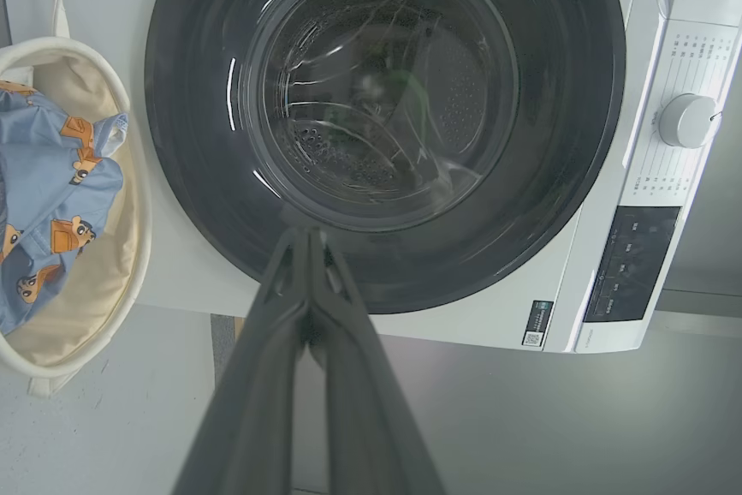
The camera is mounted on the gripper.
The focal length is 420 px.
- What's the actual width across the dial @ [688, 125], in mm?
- 62 millimeters
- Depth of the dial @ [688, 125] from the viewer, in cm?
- 44.4 centimeters
